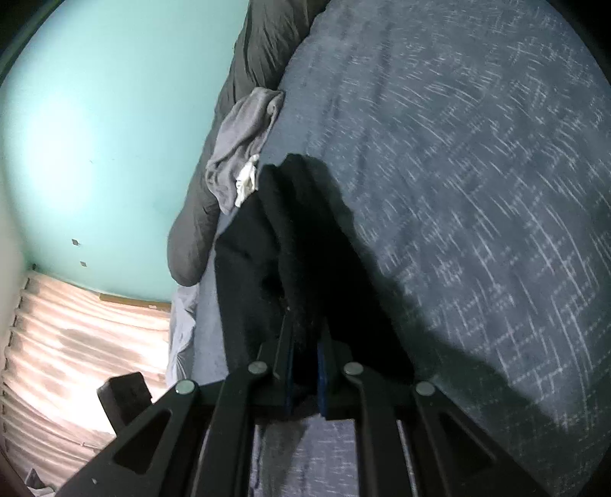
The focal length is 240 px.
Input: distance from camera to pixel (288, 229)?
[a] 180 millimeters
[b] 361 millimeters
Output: a
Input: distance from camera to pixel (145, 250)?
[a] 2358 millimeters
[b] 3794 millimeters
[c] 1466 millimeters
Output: c
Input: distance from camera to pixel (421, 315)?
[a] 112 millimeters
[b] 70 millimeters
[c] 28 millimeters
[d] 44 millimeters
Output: a
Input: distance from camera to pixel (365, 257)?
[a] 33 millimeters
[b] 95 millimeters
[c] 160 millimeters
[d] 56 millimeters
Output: c
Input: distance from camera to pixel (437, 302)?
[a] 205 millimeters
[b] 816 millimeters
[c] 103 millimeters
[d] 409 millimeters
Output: c
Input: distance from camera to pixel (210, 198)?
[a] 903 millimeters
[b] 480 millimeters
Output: a
